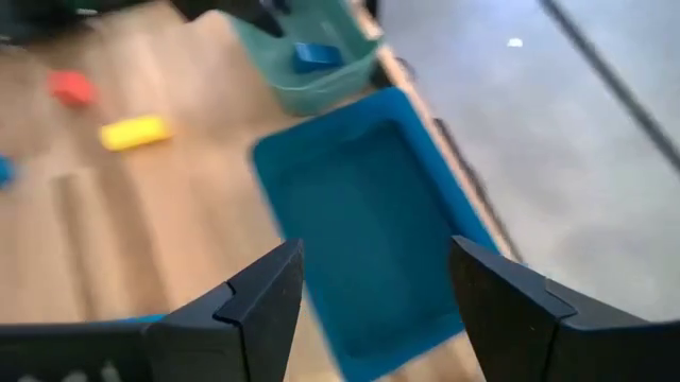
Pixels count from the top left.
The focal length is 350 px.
> Knock the blue block seen at (315, 57) into the yellow block seen at (142, 131): which way does the yellow block seen at (142, 131) go on camera, right or left?
Left.
> Rotating the picture 90 degrees counterclockwise, which would sit farther left, the blue block seen at (315, 57) or the yellow block seen at (142, 131)?
The blue block.
> From the wrist camera's view, if the gripper slides right, is it moving away from or toward the yellow block seen at (142, 131)?
Away from.
> If I crop the image to keep only what lies left of the gripper, will the blue block seen at (315, 57) still be in the crop?
Yes.
